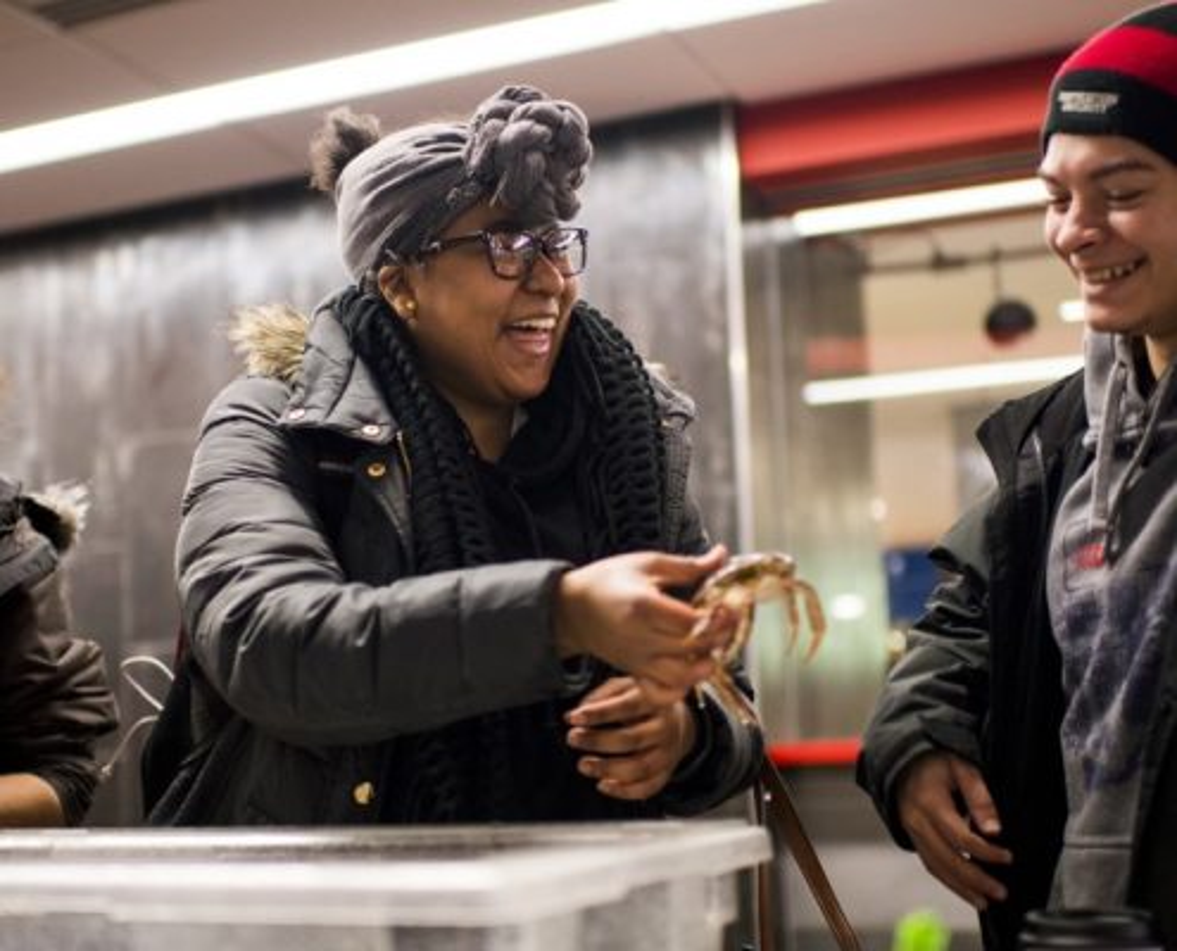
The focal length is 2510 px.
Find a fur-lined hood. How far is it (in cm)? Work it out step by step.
Position in the image: (343, 374)
Edge pixels: (238, 355), (690, 417)
Size in the image = √((690 - 238)² + (417 - 355)²) = 456 px
True size ≈ 41.6 cm
Depth = focal length · true size / size in the image = 2510 · 41.6 / 456 = 229.0 cm
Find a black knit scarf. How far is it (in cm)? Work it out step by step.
Position in the image: (464, 521)
Edge pixels: (441, 821), (583, 303)
Size in the image = √((583 - 441)² + (821 - 303)²) = 537 px
True size ≈ 48.6 cm
Depth = focal length · true size / size in the image = 2510 · 48.6 / 537 = 227.2 cm
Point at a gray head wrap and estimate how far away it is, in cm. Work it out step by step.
Position in the image: (462, 174)
Edge pixels: (338, 219), (586, 129)
Size in the image = √((586 - 338)² + (219 - 129)²) = 264 px
True size ≈ 24.0 cm
Depth = focal length · true size / size in the image = 2510 · 24.0 / 264 = 228.2 cm
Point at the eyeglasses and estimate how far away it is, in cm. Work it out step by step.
Position in the image: (524, 250)
Edge pixels: (422, 248), (586, 253)
Size in the image = √((586 - 422)² + (253 - 248)²) = 164 px
True size ≈ 15.0 cm
Depth = focal length · true size / size in the image = 2510 · 15.0 / 164 = 229.6 cm
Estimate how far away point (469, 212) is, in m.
2.302
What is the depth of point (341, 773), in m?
2.139
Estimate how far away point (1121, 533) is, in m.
2.131
